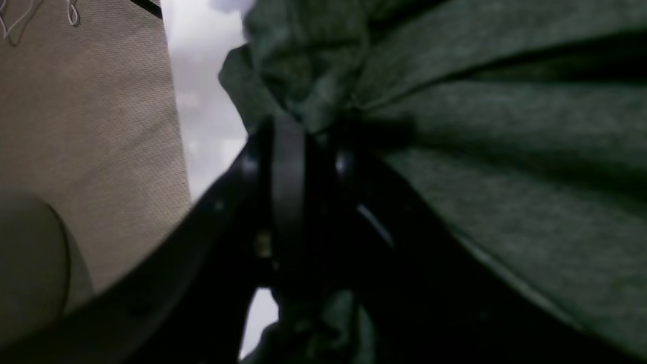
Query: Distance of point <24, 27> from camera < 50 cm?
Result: no
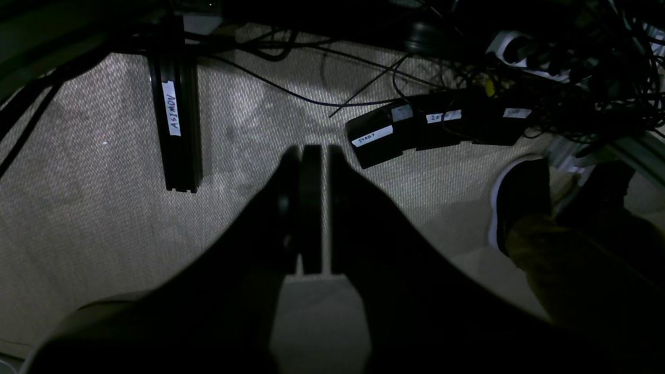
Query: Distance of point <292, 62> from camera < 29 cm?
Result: no
